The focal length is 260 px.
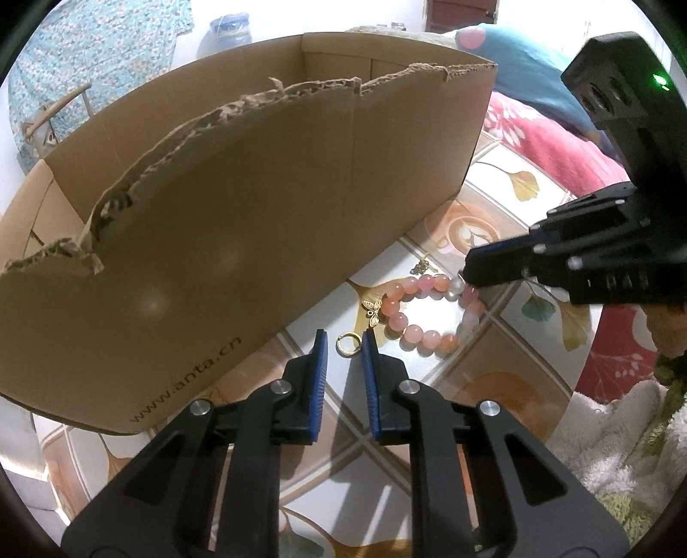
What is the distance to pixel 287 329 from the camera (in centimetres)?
13.3

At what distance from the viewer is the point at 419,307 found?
14.0 cm

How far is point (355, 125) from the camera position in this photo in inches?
2.89

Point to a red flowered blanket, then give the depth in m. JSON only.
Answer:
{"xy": [554, 142], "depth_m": 0.237}

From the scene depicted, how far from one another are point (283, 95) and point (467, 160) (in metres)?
0.166

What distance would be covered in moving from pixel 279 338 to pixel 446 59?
0.214 m

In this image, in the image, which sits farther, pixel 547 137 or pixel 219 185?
pixel 547 137

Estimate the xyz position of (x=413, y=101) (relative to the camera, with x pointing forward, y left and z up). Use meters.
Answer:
(0.083, -0.025, 0.066)

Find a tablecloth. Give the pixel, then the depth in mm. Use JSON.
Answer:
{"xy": [507, 202], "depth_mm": 193}

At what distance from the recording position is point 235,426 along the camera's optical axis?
0.062m

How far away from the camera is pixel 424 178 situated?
13.6 centimetres

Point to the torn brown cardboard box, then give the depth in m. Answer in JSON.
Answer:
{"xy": [241, 206], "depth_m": 0.064}

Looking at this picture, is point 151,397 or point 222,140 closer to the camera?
point 222,140

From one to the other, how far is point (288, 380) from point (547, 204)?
25.6 centimetres

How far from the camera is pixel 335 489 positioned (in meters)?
0.088

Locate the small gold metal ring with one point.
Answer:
(349,344)

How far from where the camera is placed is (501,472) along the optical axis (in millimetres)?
40

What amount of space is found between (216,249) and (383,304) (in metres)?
0.095

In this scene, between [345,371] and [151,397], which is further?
[345,371]

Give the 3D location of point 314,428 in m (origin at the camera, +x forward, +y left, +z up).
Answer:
(0.067, 0.009, -0.045)

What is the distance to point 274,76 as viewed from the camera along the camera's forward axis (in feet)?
0.714
